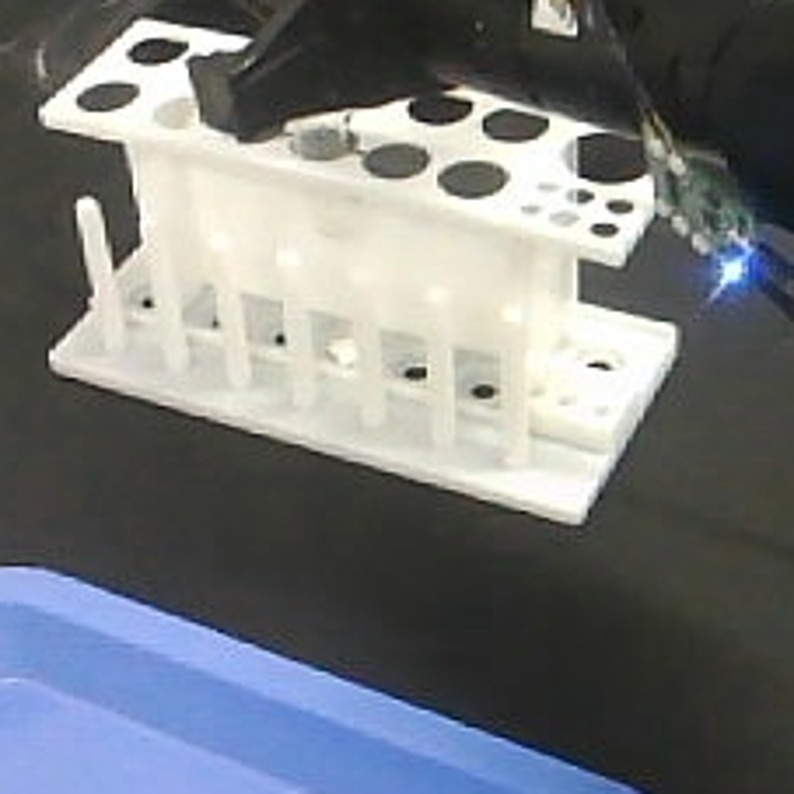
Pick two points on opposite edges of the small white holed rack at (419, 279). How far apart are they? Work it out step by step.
Physical span ≈ 20.1 cm
Opposite edges: (138, 201), (673, 351)
Apparent span = √((673 − 138)² + (351 − 201)²) = 556 px
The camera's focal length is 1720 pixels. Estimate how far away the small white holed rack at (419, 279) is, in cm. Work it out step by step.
Distance from the camera = focal length × physical span / apparent span = 1720 × 20.1 / 556 = 62.2 cm
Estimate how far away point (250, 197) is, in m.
0.59
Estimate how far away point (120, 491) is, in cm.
60.6
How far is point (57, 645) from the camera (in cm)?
53.2
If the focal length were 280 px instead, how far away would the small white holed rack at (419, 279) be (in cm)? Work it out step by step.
Distance from the camera = focal length × physical span / apparent span = 280 × 20.1 / 556 = 10.1 cm
